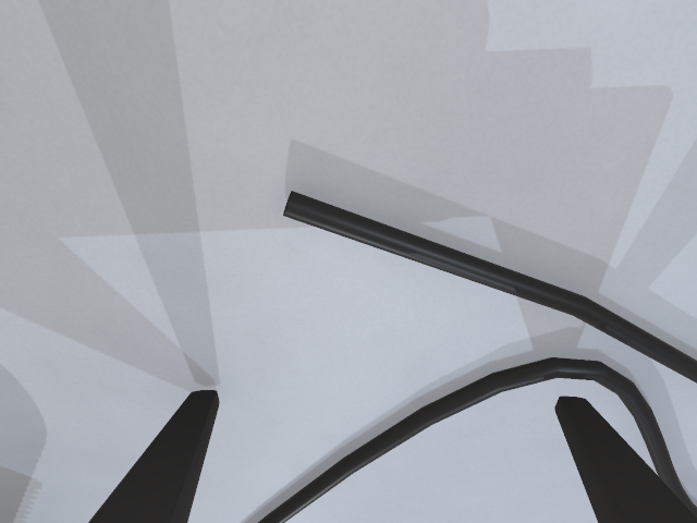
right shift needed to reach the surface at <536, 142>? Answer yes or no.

Yes.

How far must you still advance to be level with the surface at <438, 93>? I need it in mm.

5

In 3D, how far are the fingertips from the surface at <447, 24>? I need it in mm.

85

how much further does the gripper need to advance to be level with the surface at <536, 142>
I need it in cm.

0.6

